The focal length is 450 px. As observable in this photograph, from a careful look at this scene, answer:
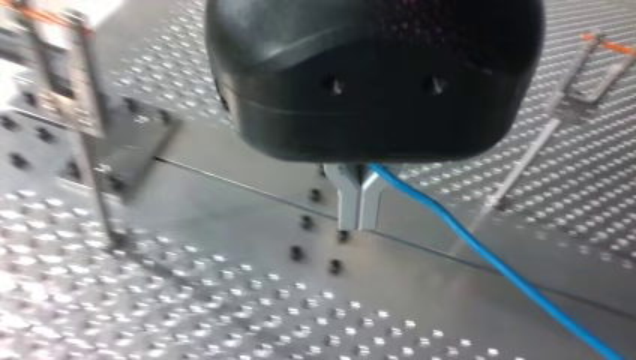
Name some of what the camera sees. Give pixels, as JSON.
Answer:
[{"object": "blue cable", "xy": [480, 251]}]

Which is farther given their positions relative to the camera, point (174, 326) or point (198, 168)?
point (198, 168)

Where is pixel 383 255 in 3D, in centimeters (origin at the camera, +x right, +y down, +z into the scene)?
(4.7, 5.1, 35.2)

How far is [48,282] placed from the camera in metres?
0.285

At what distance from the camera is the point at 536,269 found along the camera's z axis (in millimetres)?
377

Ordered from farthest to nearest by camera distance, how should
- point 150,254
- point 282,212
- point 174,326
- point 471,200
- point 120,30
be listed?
point 120,30 → point 471,200 → point 282,212 → point 150,254 → point 174,326

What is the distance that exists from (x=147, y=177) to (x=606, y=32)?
730 millimetres

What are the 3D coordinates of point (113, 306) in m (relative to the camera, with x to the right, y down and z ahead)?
(-0.129, 0.072, 0.284)

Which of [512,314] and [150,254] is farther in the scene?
[512,314]

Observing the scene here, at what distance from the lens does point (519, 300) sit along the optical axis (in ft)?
1.155

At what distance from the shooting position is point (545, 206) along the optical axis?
0.428 metres

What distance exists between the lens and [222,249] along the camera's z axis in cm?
32.5

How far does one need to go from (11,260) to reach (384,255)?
0.830ft

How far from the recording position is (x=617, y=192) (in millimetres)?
464

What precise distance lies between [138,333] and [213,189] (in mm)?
122

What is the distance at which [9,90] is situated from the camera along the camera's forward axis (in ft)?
1.374

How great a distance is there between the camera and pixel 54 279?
0.942 ft

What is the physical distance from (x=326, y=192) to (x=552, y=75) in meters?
0.392
